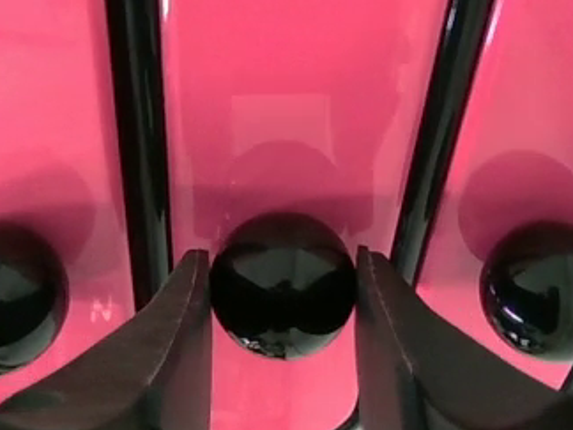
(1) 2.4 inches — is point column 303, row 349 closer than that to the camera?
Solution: Nope.
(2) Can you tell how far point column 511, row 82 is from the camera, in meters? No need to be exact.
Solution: 0.13
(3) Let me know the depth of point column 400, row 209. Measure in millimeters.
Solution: 153
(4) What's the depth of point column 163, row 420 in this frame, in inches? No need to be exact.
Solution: 3
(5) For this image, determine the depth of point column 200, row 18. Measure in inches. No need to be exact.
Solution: 5
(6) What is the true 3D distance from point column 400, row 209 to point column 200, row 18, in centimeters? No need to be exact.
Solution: 6
